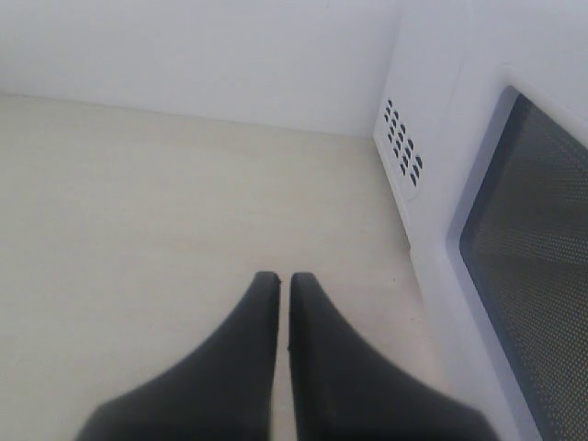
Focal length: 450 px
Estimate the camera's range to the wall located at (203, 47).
Approximately 24.3 inches.
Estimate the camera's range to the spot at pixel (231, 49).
Approximately 24.3 inches.
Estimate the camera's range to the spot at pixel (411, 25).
Approximately 21.1 inches.
